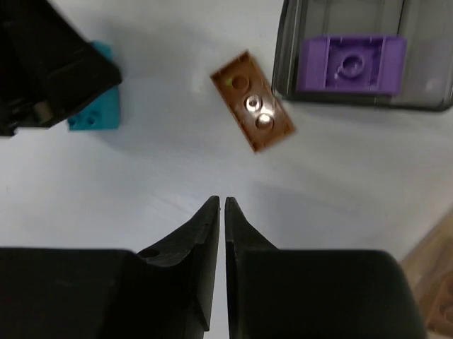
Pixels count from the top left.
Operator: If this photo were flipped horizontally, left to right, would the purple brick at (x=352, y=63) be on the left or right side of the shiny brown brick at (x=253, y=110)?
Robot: Left.
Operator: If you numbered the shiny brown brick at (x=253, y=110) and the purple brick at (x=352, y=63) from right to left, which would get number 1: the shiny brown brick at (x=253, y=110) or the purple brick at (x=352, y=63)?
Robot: The purple brick.
